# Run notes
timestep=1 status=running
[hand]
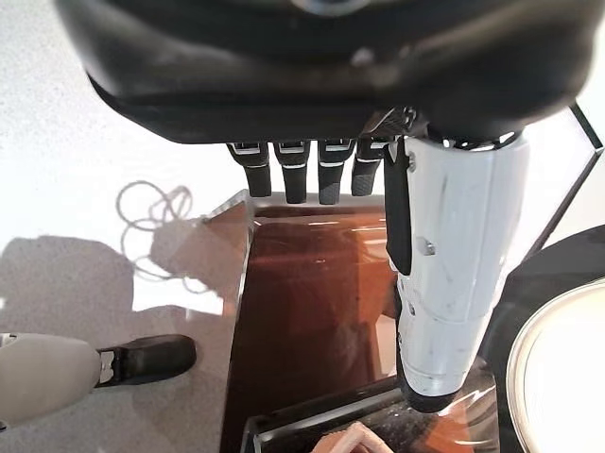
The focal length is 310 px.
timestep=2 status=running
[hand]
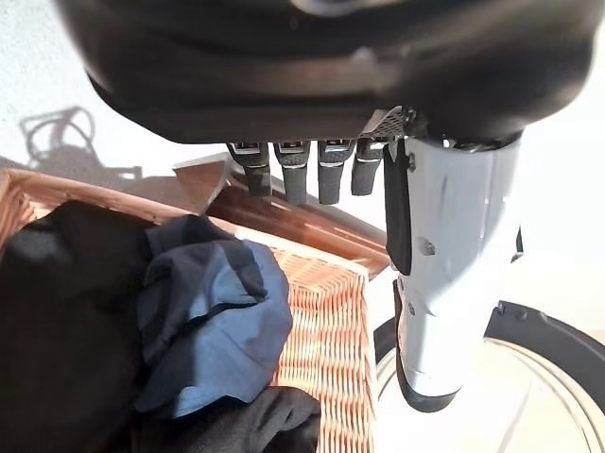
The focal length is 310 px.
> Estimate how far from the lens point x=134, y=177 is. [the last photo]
547 mm
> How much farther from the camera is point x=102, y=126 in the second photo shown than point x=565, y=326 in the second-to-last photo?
200 mm
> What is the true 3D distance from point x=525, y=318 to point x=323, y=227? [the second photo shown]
304 mm
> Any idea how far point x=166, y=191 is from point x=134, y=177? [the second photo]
58 mm
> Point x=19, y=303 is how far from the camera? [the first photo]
444 mm
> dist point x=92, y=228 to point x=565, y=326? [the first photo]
656 mm
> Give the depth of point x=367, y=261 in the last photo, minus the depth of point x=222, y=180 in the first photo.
-191 mm
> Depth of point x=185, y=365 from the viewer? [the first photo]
477 mm
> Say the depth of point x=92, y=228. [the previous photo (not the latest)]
494 mm
